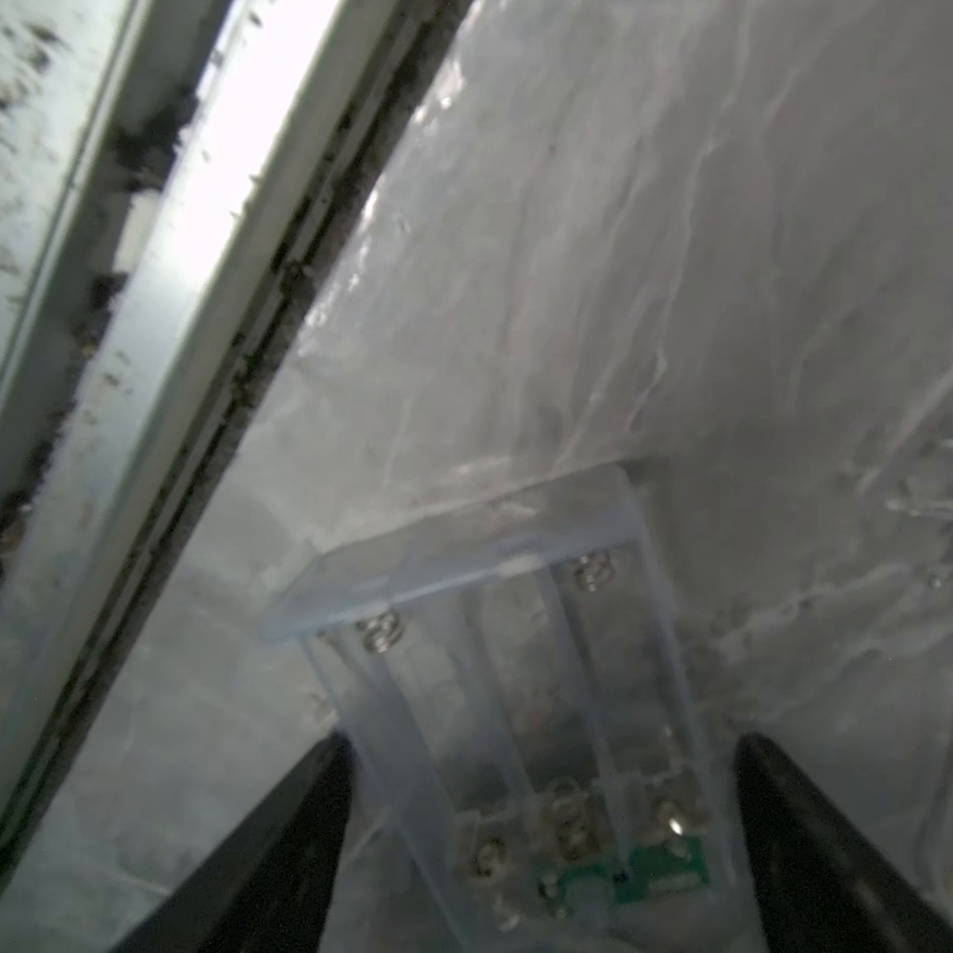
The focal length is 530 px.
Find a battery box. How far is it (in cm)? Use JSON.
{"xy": [485, 626], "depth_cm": 8.6}
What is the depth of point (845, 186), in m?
0.069
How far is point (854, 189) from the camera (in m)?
0.069
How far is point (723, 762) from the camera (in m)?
0.096
